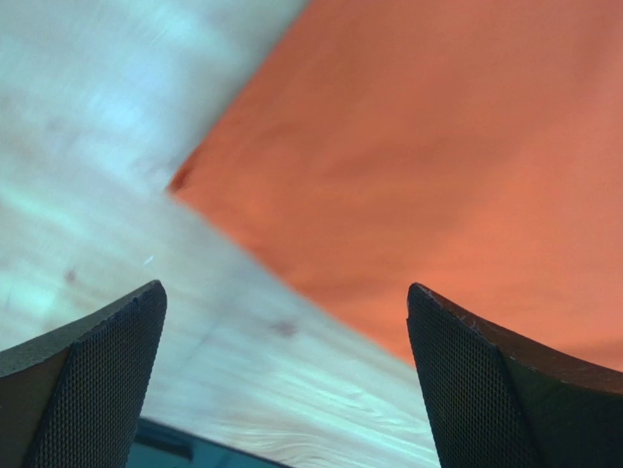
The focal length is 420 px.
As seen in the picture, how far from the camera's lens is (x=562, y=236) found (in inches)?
10.46

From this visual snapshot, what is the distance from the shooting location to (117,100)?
195 millimetres

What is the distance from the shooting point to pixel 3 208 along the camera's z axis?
0.21m

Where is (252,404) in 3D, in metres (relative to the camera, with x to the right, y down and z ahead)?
(-0.042, 0.121, 0.295)

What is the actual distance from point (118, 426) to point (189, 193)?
13.7cm

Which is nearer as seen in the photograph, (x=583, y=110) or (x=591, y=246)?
(x=583, y=110)

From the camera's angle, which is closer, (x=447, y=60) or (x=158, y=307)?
(x=158, y=307)

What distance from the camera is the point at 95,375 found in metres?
0.09

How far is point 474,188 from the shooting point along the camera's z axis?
0.796 feet

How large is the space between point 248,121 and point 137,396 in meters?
0.14

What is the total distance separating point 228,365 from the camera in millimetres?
277

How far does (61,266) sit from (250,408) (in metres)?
0.16

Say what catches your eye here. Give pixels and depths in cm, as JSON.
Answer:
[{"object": "orange cloth", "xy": [490, 165], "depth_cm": 23.7}]

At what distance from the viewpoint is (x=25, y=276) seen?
228 millimetres

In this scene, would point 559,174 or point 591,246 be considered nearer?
point 559,174

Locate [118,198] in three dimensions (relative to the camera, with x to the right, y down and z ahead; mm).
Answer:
(-102, -19, 216)

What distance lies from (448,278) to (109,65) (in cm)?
22.2

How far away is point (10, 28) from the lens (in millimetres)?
175
